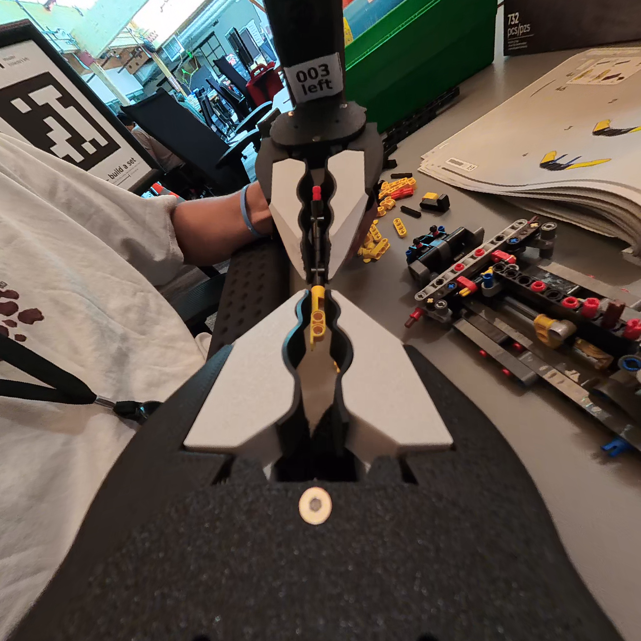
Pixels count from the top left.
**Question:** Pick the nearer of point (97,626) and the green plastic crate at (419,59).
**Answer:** point (97,626)

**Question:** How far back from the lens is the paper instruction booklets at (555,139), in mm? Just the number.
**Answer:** 239

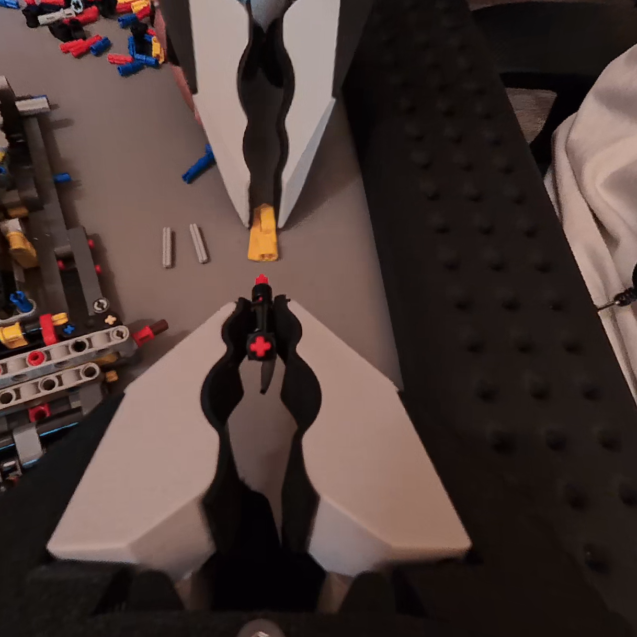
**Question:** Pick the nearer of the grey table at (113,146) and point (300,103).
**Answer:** point (300,103)

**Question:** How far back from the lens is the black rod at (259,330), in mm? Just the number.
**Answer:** 130

